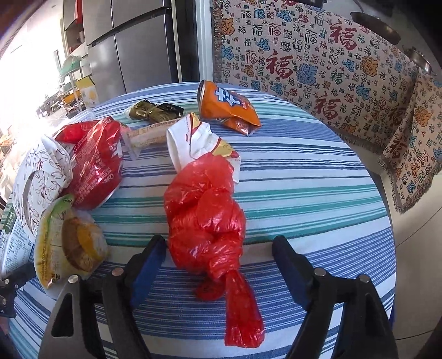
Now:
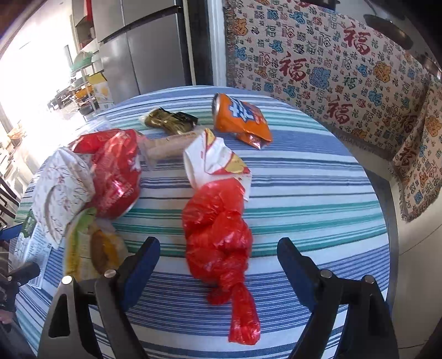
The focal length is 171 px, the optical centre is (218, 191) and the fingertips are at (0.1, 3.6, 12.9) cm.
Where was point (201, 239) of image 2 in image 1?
[185, 220]
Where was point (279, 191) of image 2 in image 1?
[270, 174]
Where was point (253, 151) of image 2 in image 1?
[241, 137]
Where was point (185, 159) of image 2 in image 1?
[169, 139]
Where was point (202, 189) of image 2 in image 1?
[186, 168]
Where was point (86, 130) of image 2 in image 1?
[70, 122]
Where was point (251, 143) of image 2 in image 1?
[238, 129]
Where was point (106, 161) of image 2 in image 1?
[87, 148]
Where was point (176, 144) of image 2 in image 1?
[160, 130]
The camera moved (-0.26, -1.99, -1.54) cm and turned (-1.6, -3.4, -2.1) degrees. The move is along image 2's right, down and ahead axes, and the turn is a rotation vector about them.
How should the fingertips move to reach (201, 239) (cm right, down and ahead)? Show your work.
In image 1: (185, 220)
Lens distortion: small
Without the rotation = (185, 220) rotated by (1.6, 3.4, 2.1) degrees = (195, 214)
Parallax in y = 214 - 239 = -25 px
Pixels from centre = 214 - 191 = 23 px
Depth = (focal length * move down - pixels from centre * move ahead) / parallax = (171 * (-1.99) - 23 * (-1.54)) / (-25) = (-340.29 - (-35.42)) / (-25) = -304.87 / (-25) = 12.2 cm
Right of the camera ~ -1.2 cm
Down from the camera ~ 3.6 cm
From the fingertips = (right, down, depth) - fingertips = (-1.2, 3.6, 12.2) - (0.1, 3.6, 12.9) = (-1.3, 0.0, -0.7) cm
Between the fingers? yes
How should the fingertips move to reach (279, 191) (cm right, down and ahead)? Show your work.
In image 1: (270, 174)
Lens distortion: small
Without the rotation = (270, 174) rotated by (1.6, 3.4, 2.1) degrees = (282, 171)
Parallax in y = 171 - 191 = -20 px
Pixels from centre = 171 - 191 = -20 px
Depth = (focal length * move down - pixels from centre * move ahead) / parallax = (171 * (-1.99) - (-20) * (-1.54)) / (-20) = (-340.29 - 30.8) / (-20) = -371.09 / (-20) = 18.6 cm
Right of the camera ~ 6.9 cm
Down from the camera ~ 0.0 cm
From the fingertips = (right, down, depth) - fingertips = (6.9, 0.0, 18.6) - (0.1, 3.6, 12.9) = (6.8, -3.6, 5.7) cm
Between the fingers? no
